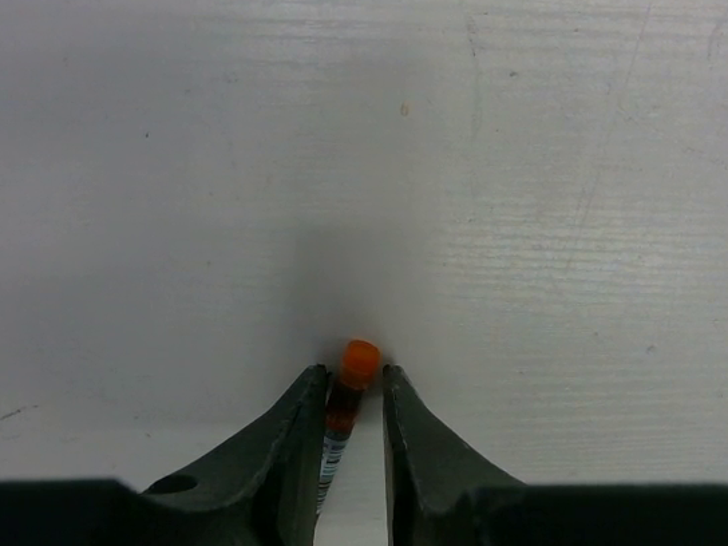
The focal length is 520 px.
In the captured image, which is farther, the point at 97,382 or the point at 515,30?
the point at 97,382

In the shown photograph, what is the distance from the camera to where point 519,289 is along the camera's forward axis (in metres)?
0.14

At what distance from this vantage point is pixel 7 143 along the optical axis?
0.422 ft

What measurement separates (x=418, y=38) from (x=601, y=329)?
90 mm

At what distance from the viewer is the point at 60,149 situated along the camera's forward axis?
128 millimetres

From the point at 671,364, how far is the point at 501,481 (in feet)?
0.33

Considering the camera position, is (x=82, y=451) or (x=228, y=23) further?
(x=82, y=451)

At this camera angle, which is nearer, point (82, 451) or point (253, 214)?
point (253, 214)

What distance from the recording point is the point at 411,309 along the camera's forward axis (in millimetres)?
140

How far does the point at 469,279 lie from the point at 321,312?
4.0 centimetres

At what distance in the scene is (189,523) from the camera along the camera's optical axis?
0.137ft

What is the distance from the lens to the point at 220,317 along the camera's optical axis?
0.470 ft

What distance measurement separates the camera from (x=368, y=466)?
0.16 meters

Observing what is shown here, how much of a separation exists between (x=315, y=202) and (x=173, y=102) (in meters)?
0.04

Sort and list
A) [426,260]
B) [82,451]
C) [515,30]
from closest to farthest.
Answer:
1. [515,30]
2. [426,260]
3. [82,451]

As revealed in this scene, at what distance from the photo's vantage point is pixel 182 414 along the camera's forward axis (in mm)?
155

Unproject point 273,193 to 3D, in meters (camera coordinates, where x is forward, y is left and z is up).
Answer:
(0.130, 0.022, 0.020)

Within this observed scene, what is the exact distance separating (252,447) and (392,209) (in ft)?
0.22

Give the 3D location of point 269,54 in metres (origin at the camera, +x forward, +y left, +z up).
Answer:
(0.119, 0.021, 0.049)

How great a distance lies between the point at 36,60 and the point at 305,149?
63mm

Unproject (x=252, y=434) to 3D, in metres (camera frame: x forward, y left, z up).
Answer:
(0.094, 0.020, -0.029)

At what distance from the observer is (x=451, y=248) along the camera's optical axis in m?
0.13

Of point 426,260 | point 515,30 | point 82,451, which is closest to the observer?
point 515,30
